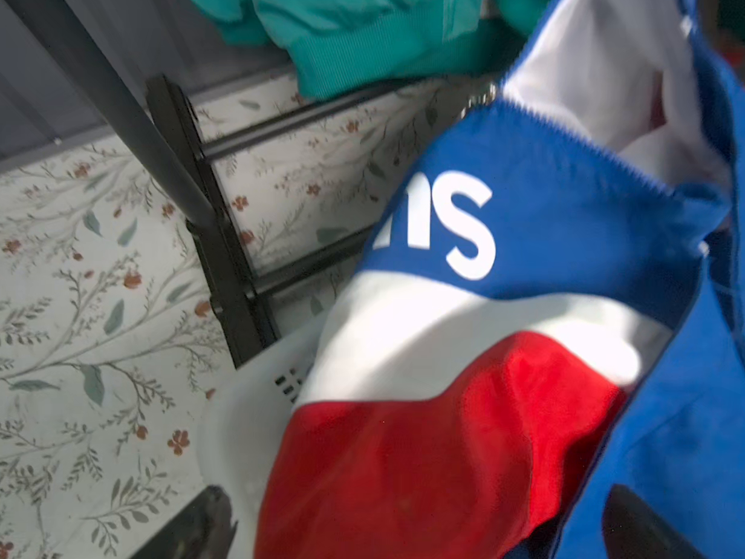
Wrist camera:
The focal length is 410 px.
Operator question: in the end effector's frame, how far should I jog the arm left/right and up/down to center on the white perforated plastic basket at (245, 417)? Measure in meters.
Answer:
left 0.098 meters, then down 0.089 meters
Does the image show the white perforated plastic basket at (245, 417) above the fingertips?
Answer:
yes
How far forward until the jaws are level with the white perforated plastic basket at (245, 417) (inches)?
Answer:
4.5 inches
